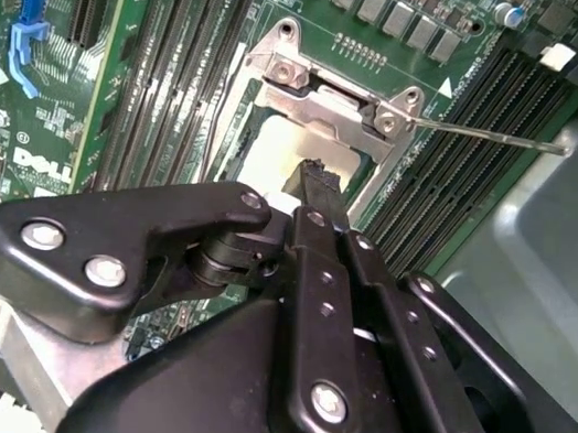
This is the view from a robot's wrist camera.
**Question:** Would the point at (279, 71) be more than 7.4 centimetres from the camera in this shot? True or false?
**Answer:** True.

**Question:** Would the point at (415, 193) be more than 7.9 centimetres from the camera in this shot? True or false?
**Answer:** True.

**Question:** Would the point at (256, 61) be more than 8 centimetres from the camera in this shot? True or false?
**Answer:** True.

**Question:** Would the point at (218, 261) be more than 5.2 centimetres from the camera in this shot? True or false?
**Answer:** True.

**Question:** Would the point at (287, 328) be more than 19 centimetres from the camera in this shot? True or false?
**Answer:** False.

**Question:** Would the point at (55, 403) be more than 2.9 centimetres from the camera in this shot? True or false?
**Answer:** True.

